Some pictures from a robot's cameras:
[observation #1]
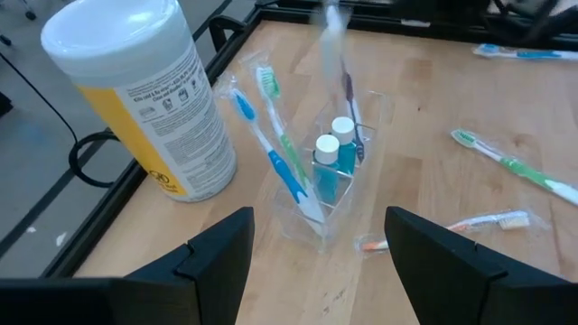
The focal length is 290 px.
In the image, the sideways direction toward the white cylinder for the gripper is left.
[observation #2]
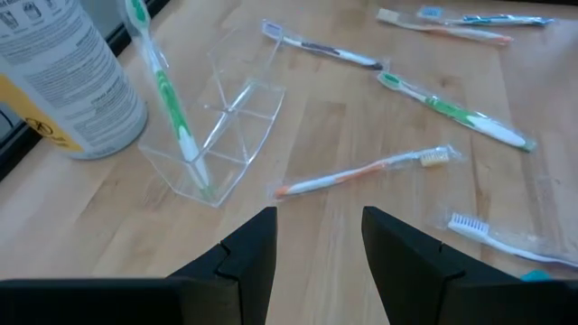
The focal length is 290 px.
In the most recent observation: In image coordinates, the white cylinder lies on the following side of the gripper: left.
